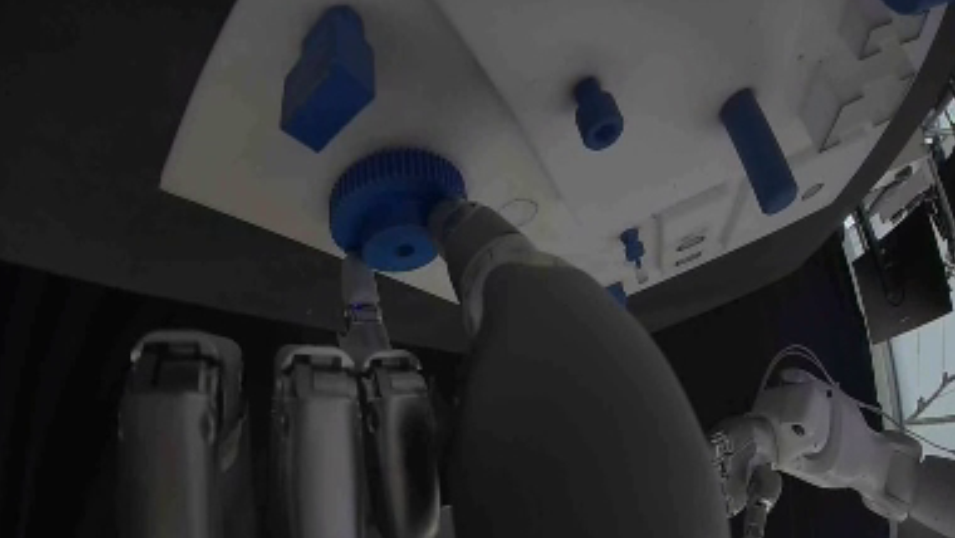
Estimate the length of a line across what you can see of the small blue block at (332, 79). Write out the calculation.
True span ≈ 3.1 cm
Edges: (304, 144), (361, 15)
Span in pixels = √((361 - 304)² + (144 - 15)²) = 141 px
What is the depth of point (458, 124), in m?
0.116
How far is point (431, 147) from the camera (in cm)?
12.5
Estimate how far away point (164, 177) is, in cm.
10.2
